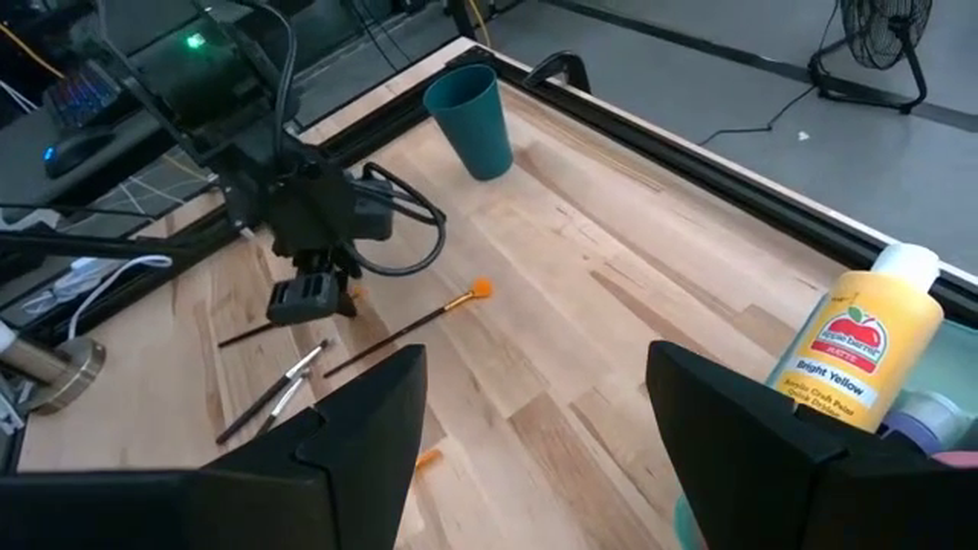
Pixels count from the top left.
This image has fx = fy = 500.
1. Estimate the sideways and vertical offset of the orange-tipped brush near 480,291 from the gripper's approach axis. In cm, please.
3cm left, 13cm down.
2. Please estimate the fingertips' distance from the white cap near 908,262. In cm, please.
26cm.
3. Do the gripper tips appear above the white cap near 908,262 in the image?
No.
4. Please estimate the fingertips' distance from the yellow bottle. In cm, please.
21cm.
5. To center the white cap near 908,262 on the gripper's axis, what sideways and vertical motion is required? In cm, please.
21cm right, 3cm down.
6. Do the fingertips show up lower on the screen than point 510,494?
No.
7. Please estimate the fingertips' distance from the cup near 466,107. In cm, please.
44cm.
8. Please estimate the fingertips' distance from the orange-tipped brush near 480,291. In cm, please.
36cm.
